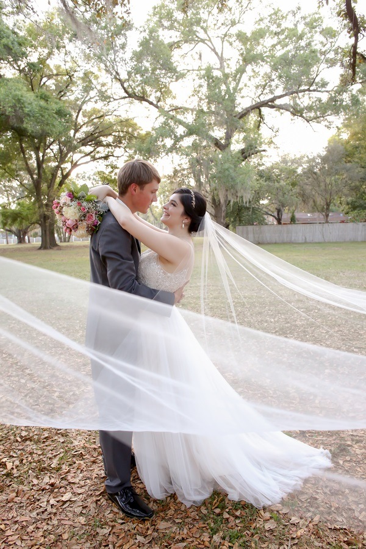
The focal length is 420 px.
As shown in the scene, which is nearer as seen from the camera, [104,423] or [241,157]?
[104,423]

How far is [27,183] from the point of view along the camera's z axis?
102 feet

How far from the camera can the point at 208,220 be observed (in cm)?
273

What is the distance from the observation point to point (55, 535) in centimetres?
226

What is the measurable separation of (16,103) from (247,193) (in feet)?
38.5

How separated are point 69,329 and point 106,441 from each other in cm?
71

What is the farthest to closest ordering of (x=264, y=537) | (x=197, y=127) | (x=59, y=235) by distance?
(x=59, y=235) > (x=197, y=127) > (x=264, y=537)

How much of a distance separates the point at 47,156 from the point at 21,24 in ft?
32.5

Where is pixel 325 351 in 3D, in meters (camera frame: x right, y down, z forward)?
(0.96, 0.52, 2.79)

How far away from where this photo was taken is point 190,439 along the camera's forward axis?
2.40 m

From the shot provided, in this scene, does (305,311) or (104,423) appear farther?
(305,311)

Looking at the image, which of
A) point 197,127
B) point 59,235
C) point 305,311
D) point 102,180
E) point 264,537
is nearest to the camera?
point 264,537

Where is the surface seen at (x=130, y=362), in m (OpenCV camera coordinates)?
(-0.29, 0.48, 2.28)

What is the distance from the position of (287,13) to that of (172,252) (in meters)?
25.1

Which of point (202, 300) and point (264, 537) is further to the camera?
point (202, 300)

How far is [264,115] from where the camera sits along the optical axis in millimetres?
24828

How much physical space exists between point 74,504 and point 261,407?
128cm

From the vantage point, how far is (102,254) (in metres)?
2.16

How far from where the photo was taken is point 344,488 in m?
2.54

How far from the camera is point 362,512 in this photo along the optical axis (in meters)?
2.32

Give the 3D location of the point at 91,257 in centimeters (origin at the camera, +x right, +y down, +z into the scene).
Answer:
(-52, -9, 235)

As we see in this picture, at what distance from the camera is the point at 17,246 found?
1411 inches

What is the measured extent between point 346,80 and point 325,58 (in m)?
17.8
